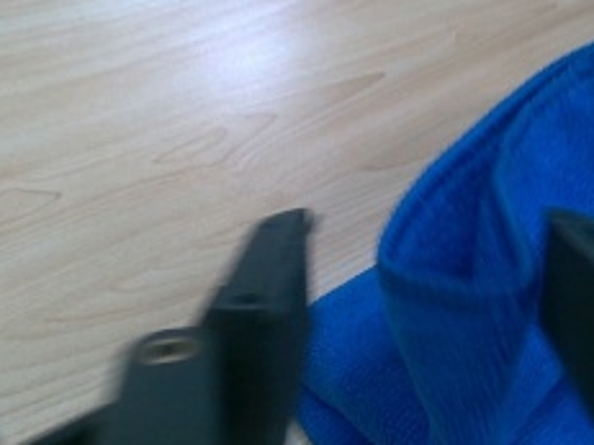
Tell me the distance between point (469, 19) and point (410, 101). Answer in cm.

10.5 cm.

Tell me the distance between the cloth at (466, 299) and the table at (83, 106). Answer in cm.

21.8 cm.

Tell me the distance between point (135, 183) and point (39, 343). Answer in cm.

7.3 cm.

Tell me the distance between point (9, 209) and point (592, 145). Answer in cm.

20.2 cm.

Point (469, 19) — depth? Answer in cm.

35.0 cm.

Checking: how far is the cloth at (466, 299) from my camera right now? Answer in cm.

9.0 cm.

